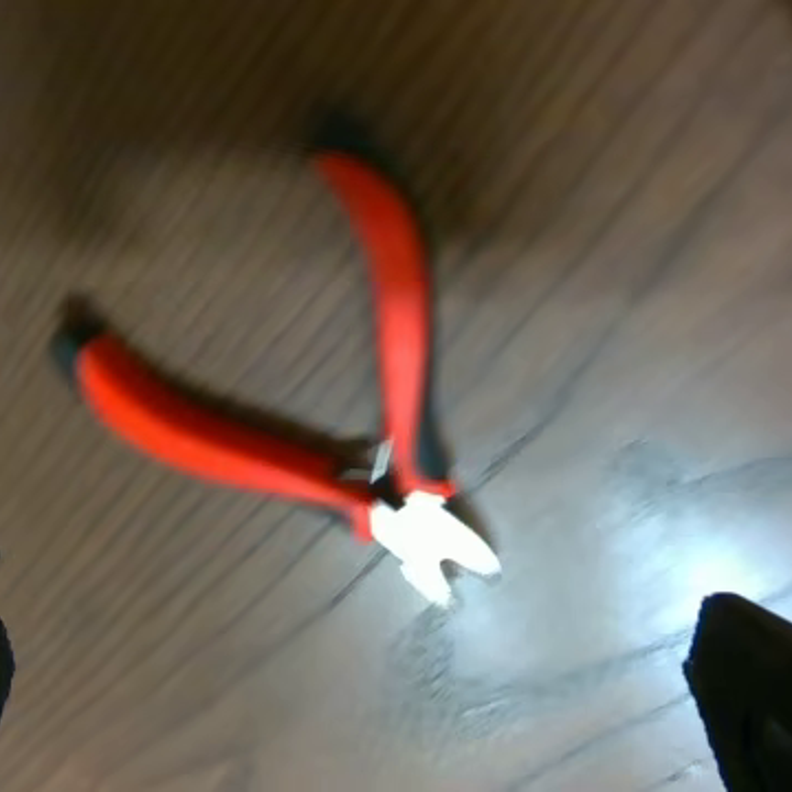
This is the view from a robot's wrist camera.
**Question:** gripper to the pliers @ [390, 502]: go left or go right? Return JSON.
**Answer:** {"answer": "right"}

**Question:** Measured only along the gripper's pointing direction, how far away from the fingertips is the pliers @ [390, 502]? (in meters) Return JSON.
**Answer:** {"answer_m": 0.063}

